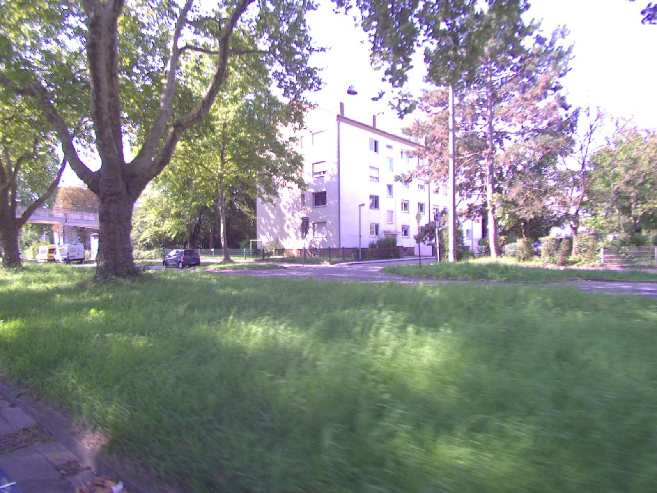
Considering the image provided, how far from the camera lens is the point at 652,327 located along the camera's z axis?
4.69m

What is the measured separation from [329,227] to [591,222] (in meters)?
20.9

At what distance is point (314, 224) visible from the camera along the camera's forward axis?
38.7m

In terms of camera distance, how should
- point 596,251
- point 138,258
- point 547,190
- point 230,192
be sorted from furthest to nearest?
1. point 230,192
2. point 547,190
3. point 596,251
4. point 138,258

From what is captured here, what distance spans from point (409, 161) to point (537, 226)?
71.2ft

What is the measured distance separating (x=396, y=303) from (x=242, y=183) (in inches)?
1579

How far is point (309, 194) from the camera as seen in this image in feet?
127

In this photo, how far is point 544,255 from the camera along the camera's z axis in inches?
1089

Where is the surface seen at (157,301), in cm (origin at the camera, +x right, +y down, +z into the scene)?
(-337, 105, 783)

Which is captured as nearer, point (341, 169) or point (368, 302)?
point (368, 302)

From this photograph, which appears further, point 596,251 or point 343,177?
point 343,177

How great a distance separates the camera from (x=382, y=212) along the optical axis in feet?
140

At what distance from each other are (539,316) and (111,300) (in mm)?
7556

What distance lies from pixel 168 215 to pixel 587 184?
37683mm

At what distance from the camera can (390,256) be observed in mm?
38244

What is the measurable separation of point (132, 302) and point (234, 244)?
4379cm

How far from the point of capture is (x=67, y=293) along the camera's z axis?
9.27m

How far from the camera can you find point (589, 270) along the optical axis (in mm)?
17457

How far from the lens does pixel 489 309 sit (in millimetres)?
6339

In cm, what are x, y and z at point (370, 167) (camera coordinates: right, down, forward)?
(409, -766, 4119)

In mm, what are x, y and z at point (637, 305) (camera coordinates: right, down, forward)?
(4358, 816, 6142)

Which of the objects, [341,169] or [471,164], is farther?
[341,169]

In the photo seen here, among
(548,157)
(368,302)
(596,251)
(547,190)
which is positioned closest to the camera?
(368,302)
